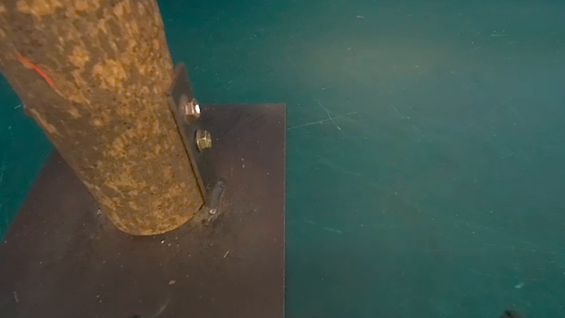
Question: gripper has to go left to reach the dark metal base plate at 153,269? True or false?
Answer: true

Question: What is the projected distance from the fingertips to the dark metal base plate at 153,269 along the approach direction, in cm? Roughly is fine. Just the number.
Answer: 5

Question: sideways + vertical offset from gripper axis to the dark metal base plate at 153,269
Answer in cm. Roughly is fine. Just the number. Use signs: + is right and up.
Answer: -8, -5

